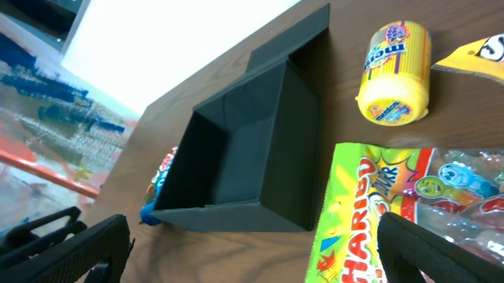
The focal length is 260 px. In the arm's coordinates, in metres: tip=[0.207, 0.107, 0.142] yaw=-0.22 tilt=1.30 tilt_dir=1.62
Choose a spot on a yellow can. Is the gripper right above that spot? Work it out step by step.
Yellow can: at (392, 98)
Spot straight below the gripper: below the image
Error right in the image ≈ 0.061 m
Error up in the image ≈ 0.138 m
Image right, in the arm's axes = (cos(yaw), sin(yaw)) = (cos(-0.22), sin(-0.22)) = (0.976, -0.218)
Image up, in the arm's axes = (-sin(yaw), cos(yaw)) = (0.218, 0.976)
Move = error right × image right + error up × image up = 0.061 × (0.976, -0.218) + 0.138 × (0.218, 0.976) = (0.090, 0.121) m
Goal = tip + move = (0.207, 0.107) + (0.090, 0.121) = (0.297, 0.228) m
Length of the move = √(0.090² + 0.121²) = 0.151 m
Lined up (within 0.02 m)? 0.151 ≥ 0.02, so no
